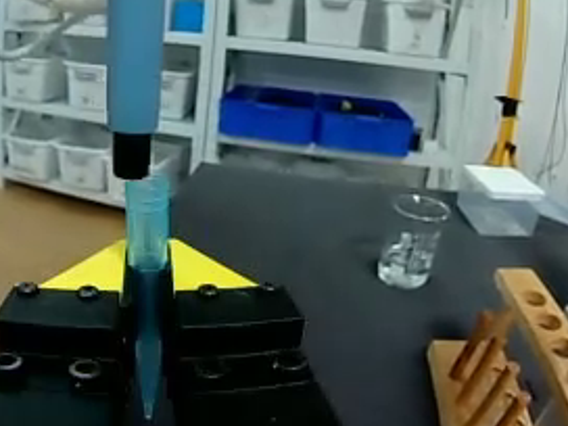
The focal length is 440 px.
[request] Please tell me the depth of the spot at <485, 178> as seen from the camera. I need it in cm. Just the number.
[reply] 62
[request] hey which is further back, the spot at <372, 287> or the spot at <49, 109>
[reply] spot at <49, 109>
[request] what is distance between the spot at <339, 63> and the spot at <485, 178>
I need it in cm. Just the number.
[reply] 184
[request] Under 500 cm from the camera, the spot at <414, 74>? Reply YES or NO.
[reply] YES
